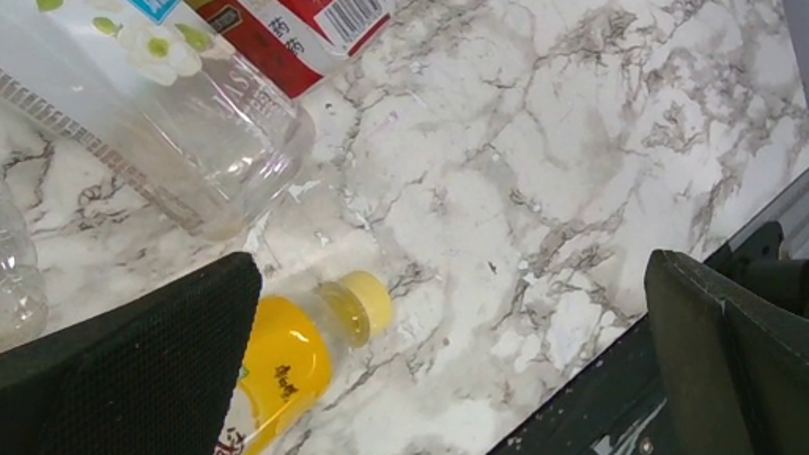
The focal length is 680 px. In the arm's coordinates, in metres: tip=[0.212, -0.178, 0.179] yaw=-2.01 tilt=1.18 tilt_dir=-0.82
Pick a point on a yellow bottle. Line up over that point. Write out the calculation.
Yellow bottle: at (312, 328)
Spot straight below the gripper: (173, 277)
Gap right in the image ≈ 0.038 m
Gap up in the image ≈ -0.020 m
Image right, in the arm's axes = (cos(yaw), sin(yaw)) = (cos(-2.01), sin(-2.01)) = (-0.425, -0.905)
Image up, in the arm's axes = (-sin(yaw), cos(yaw)) = (0.905, -0.425)
Move = gap right × image right + gap up × image up = 0.038 × (-0.425, -0.905) + (-0.020) × (0.905, -0.425) = (-0.034, -0.026) m
Goal = tip + move = (0.212, -0.178) + (-0.034, -0.026) = (0.178, -0.204) m
Distance to move = √((-0.034)² + (-0.026)²) = 0.043 m
Lined up already (within 0.02 m)? 0.043 ≥ 0.02, so no
